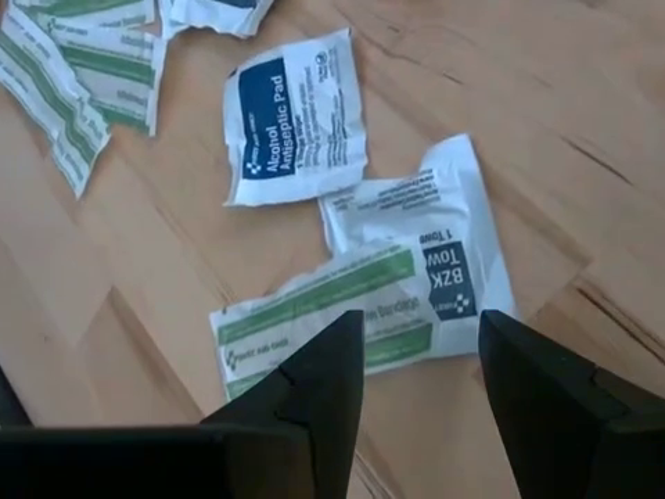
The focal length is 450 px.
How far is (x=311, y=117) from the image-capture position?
0.454ft

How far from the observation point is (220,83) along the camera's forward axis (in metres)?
0.159

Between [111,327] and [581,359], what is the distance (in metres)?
0.183

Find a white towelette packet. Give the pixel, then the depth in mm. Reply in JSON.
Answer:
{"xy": [421, 237], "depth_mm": 120}

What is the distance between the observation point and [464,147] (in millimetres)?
114

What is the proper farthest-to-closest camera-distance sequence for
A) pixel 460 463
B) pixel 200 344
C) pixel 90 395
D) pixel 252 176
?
pixel 90 395
pixel 200 344
pixel 252 176
pixel 460 463

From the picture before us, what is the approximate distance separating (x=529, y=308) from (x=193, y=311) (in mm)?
119

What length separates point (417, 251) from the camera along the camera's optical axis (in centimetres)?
12.1

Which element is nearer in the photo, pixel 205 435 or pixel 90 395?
pixel 205 435

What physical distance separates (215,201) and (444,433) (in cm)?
10.7

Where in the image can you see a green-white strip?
(329, 318)

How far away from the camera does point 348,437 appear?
0.274ft

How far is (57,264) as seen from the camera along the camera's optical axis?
214 mm

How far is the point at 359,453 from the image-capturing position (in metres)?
0.137

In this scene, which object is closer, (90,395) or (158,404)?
(158,404)

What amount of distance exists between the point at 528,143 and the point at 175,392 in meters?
0.153

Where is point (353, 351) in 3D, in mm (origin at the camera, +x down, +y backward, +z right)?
(20, -87, 4)

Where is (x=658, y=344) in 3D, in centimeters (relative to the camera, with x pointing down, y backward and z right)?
(2.2, -9.4, 7.4)

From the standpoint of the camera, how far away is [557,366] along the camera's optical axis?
0.230ft
